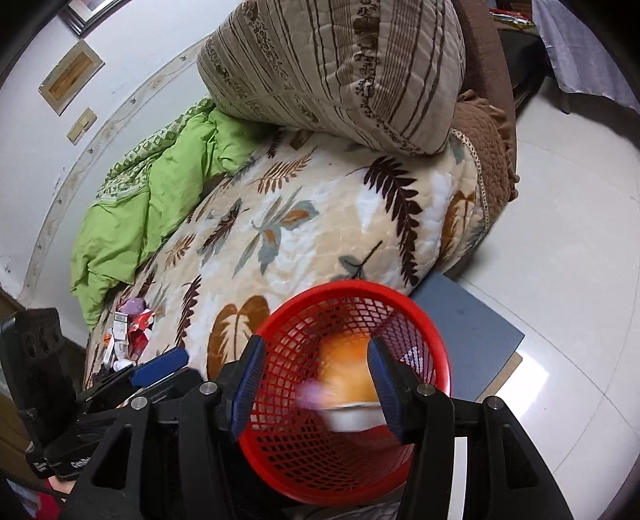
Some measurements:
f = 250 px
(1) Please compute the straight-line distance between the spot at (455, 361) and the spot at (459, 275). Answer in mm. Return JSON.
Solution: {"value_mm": 382}
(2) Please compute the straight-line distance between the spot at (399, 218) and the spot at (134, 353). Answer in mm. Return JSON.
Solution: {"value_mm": 561}
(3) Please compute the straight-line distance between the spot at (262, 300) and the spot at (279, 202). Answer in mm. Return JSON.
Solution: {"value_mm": 197}
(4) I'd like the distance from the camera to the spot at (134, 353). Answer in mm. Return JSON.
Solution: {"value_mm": 404}
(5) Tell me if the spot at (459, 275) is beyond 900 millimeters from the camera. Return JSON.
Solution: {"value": false}
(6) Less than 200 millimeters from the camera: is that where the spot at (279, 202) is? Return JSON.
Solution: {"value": false}
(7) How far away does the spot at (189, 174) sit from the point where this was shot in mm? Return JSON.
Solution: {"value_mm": 678}
